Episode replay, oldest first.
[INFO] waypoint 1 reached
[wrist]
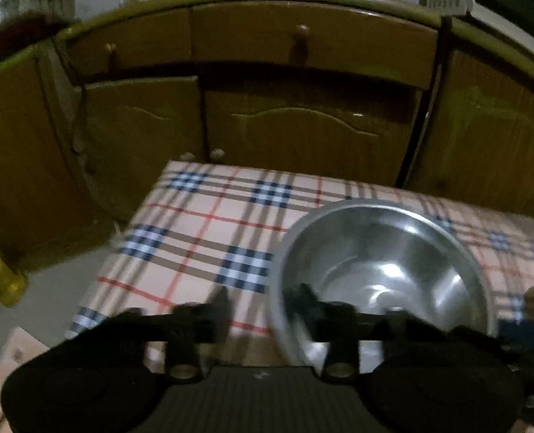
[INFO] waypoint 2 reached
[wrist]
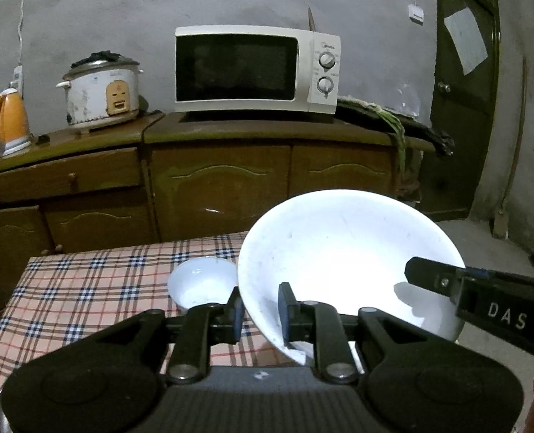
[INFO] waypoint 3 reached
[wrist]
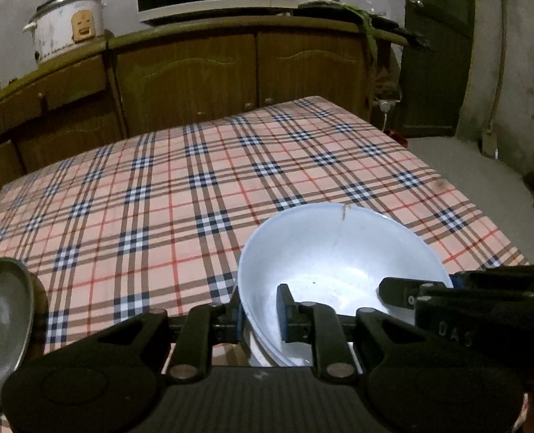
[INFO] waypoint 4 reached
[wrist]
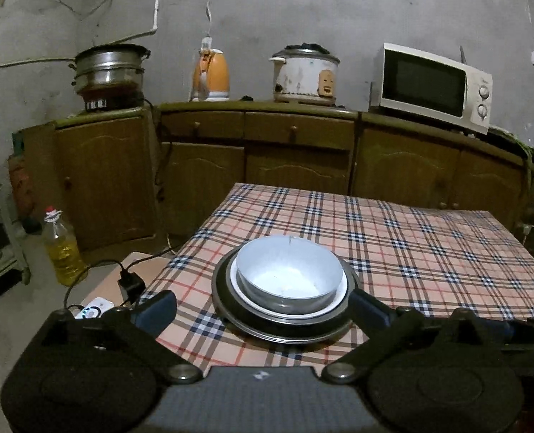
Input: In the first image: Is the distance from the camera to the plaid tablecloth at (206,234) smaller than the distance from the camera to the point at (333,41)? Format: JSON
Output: {"result": true}
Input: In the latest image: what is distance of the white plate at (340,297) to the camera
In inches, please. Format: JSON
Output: {"result_in": 11.8}
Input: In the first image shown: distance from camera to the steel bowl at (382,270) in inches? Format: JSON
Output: {"result_in": 8.0}
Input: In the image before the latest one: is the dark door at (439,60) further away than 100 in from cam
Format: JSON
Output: {"result": false}
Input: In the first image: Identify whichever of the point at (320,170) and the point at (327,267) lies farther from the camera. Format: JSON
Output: {"result": "point at (320,170)"}
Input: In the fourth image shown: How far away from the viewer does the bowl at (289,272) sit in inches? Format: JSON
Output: {"result_in": 13.8}
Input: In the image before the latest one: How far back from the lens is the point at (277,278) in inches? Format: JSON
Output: {"result_in": 6.8}
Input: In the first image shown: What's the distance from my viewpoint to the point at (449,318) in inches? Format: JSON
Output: {"result_in": 6.2}
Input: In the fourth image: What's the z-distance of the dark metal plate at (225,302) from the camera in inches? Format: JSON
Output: {"result_in": 12.2}
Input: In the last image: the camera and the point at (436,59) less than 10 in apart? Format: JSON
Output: {"result": false}
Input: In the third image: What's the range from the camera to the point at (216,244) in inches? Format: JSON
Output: {"result_in": 11.0}
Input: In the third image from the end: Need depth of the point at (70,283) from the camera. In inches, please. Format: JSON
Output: {"result_in": 17.3}
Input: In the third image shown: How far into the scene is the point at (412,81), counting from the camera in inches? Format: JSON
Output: {"result_in": 51.8}
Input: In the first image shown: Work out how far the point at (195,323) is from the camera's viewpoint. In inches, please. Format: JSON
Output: {"result_in": 3.4}
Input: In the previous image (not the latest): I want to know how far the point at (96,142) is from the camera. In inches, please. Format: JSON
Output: {"result_in": 24.3}
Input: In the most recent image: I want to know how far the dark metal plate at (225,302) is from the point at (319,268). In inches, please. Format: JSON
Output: {"result_in": 5.0}
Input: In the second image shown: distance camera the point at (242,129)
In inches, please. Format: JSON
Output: {"result_in": 24.7}
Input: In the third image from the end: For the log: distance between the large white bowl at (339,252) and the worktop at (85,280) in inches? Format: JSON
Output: {"result_in": 20.3}
